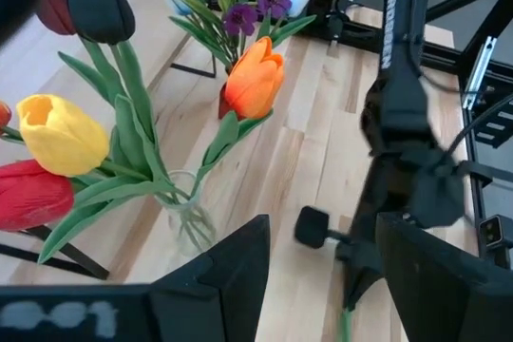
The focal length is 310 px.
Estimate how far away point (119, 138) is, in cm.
20.3
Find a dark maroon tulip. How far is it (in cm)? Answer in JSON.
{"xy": [59, 14], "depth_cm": 21.1}
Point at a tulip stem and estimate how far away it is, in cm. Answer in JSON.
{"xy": [111, 167], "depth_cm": 18.9}
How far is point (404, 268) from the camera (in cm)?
8.5
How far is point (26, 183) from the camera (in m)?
0.147
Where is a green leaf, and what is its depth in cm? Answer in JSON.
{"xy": [294, 25], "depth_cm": 40.4}
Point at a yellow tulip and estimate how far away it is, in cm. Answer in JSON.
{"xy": [65, 138], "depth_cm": 14.0}
